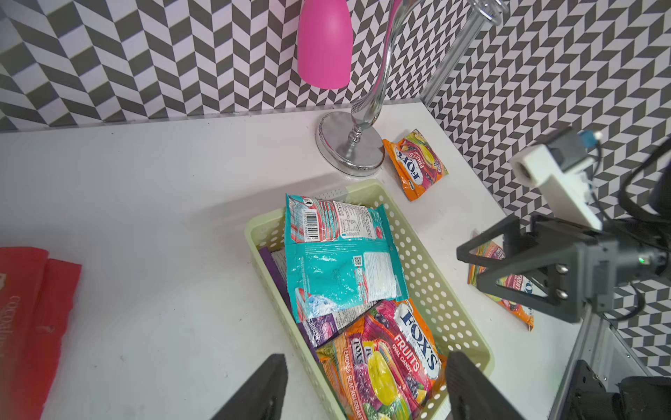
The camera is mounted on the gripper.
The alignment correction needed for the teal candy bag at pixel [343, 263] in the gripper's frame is 1 cm left and 9 cm down.
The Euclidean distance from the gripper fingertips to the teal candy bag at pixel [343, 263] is 21 cm.
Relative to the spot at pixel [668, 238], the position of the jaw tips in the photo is lower.
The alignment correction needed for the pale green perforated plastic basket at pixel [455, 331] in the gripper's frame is 15 cm right and 20 cm down.
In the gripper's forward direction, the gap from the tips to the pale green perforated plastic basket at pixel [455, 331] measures 18 cm.
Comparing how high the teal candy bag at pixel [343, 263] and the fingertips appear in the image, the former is higher.
